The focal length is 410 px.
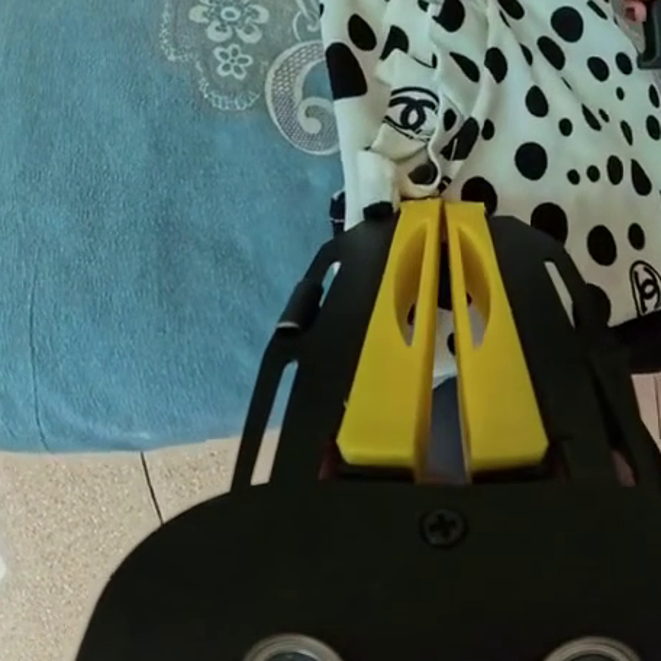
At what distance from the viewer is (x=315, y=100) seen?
7.94 inches

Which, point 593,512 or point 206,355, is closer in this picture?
point 593,512

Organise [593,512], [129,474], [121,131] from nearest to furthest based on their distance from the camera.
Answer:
[593,512]
[121,131]
[129,474]

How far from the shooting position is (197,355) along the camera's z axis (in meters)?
0.190

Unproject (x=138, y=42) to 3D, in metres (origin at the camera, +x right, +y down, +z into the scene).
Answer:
(-0.116, -0.142, 0.176)

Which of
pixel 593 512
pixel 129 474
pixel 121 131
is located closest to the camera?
pixel 593 512

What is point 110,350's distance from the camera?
180mm

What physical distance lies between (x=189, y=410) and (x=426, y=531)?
0.164 meters

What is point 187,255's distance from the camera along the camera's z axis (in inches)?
7.36

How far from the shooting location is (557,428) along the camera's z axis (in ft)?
0.210

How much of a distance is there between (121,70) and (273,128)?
0.091 m

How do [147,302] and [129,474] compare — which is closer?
[147,302]

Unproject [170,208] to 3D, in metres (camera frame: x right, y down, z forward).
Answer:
(-0.078, -0.053, 0.185)

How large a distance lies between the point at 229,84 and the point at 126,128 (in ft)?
0.192

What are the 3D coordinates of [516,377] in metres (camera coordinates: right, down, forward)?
(0.034, 0.010, 0.072)

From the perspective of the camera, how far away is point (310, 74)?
0.662 ft

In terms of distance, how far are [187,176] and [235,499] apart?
166 millimetres

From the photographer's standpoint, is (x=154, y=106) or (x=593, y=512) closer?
(x=593, y=512)

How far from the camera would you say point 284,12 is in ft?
0.641

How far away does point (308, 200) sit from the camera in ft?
0.659

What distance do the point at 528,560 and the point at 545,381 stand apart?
0.035 m

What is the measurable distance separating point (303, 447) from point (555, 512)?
1.66 inches

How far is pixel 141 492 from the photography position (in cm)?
77.9
